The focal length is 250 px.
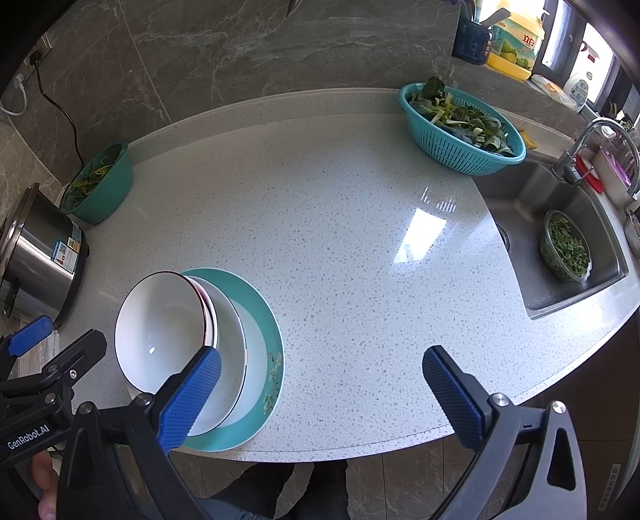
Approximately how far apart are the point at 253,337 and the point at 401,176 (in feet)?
1.091

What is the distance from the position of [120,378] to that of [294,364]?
0.899 ft

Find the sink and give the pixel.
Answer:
[560,240]

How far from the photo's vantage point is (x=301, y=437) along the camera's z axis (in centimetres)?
23.0

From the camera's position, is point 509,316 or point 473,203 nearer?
point 509,316

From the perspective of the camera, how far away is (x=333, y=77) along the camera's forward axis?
0.360m

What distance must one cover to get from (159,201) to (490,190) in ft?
2.814

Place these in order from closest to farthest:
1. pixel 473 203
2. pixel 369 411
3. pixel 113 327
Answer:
pixel 369 411 → pixel 113 327 → pixel 473 203

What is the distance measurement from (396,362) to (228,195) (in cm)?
34.3

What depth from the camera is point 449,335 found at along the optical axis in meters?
0.268

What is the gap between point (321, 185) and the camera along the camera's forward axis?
1.185ft

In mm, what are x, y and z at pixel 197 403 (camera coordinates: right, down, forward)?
(-52, 54, 85)

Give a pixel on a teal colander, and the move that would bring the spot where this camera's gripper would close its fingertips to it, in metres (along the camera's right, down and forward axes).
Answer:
(460, 128), offset (0.244, -0.294, 0.185)

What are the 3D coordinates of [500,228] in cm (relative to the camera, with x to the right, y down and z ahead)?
(55.7, -14.9, 59.2)

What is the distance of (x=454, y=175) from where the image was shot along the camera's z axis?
371mm

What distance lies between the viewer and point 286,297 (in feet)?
0.964

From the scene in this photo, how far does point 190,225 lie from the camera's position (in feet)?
1.128

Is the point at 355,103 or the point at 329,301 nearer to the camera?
the point at 329,301

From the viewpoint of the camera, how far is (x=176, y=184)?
1.264 feet
